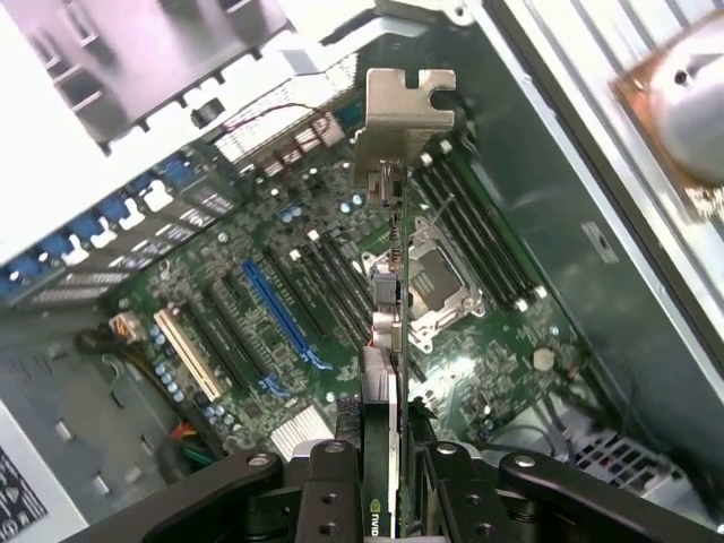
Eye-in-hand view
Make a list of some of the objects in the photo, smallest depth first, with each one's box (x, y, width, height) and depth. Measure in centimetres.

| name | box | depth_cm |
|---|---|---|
| green computer motherboard | [106, 139, 474, 308] | 37.5 |
| silver metal cylinder | [649, 17, 75, 169] | 38.4 |
| open metal computer case | [0, 0, 724, 542] | 38.8 |

